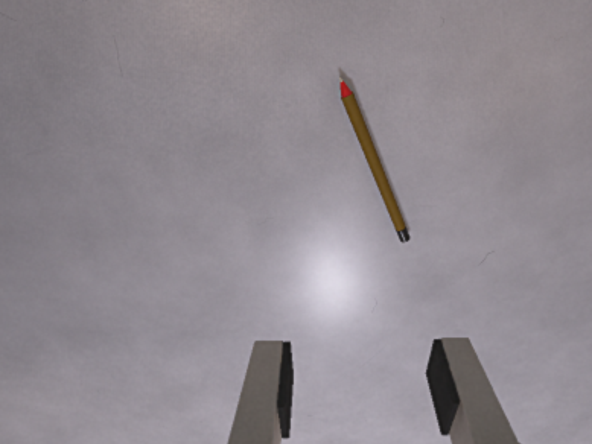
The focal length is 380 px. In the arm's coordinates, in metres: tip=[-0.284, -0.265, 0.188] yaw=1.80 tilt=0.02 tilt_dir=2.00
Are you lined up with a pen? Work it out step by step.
Pen: pixel (373, 160)
Where the gripper would land: (335, 153)
Error right in the image ≈ 0.021 m
Error up in the image ≈ -0.002 m
Image right, in the arm's axes = (cos(yaw), sin(yaw)) = (cos(1.80), sin(1.80)) = (-0.227, 0.974)
Image up, in the arm's axes = (-sin(yaw), cos(yaw)) = (-0.974, -0.227)
Move = error right · image right + error up · image up = 0.021 · (-0.227, 0.974) + (-0.002) · (-0.974, -0.227) = (-0.003, 0.021) m
Target = tip + move = (-0.284, -0.265) + (-0.003, 0.021) = (-0.287, -0.244) m
Distance to move = √((-0.003)² + 0.021²) = 0.021 m
Lined up (within 0.02 m)? 0.021 ≥ 0.02, so no
